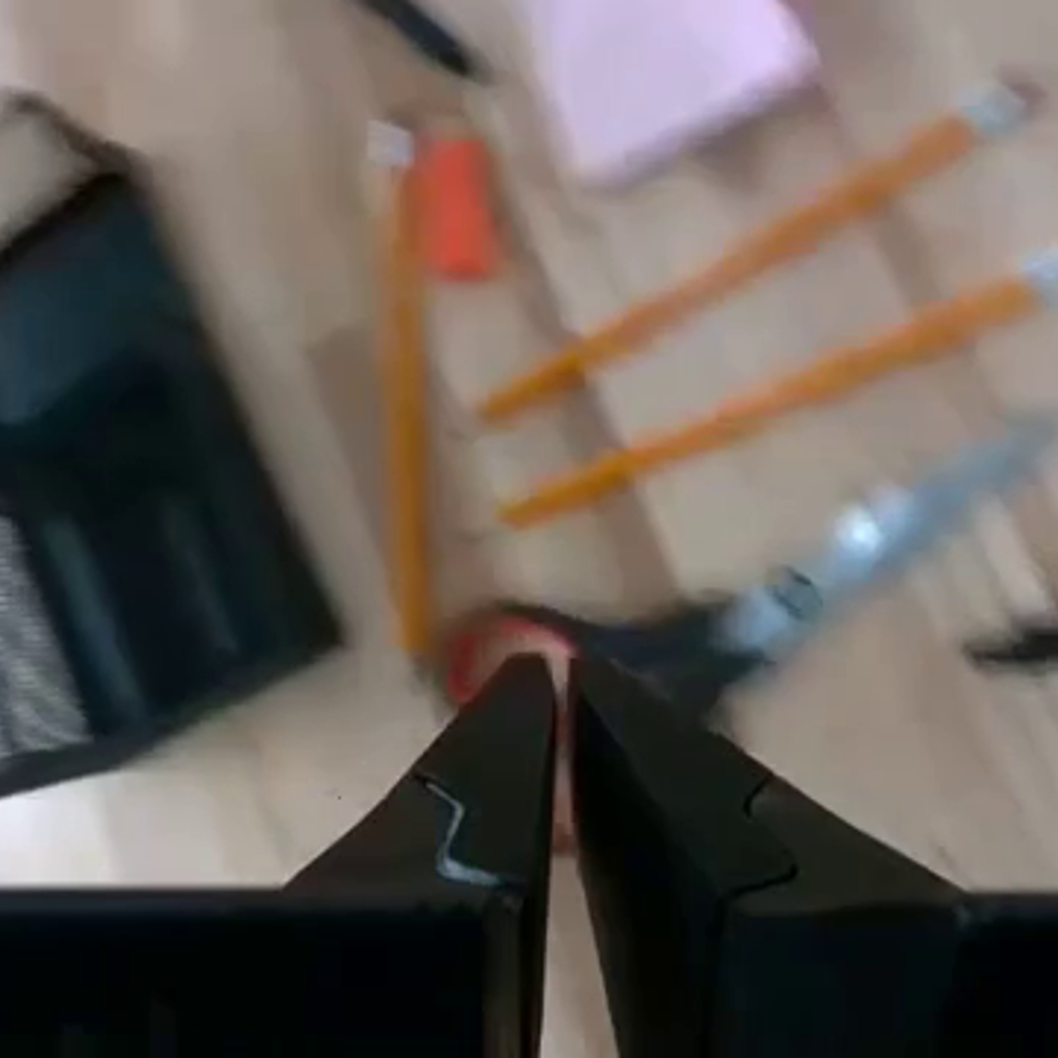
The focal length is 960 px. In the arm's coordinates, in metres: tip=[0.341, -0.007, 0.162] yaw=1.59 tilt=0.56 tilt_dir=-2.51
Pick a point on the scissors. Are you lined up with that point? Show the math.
Scissors: pixel (695, 648)
Where the gripper would land: (730, 661)
Offset right in the picture ≈ -0.010 m
Offset up in the picture ≈ 0.003 m
Picture right, in the arm's axes = (cos(yaw), sin(yaw)) = (cos(1.59), sin(1.59)) = (-0.019, 1.000)
Picture up, in the arm's axes = (-sin(yaw), cos(yaw)) = (-1.000, -0.019)
Move = offset right · picture right + offset up · picture up = -0.010 · (-0.019, 1.000) + 0.003 · (-1.000, -0.019) = (-0.003, -0.010) m
New position = tip + move = (0.341, -0.007) + (-0.003, -0.010) = (0.338, -0.017) m
Length of the move = √((-0.003)² + (-0.010)²) = 0.010 m
Lined up (within 0.02 m)? 0.010 < 0.02, so yes
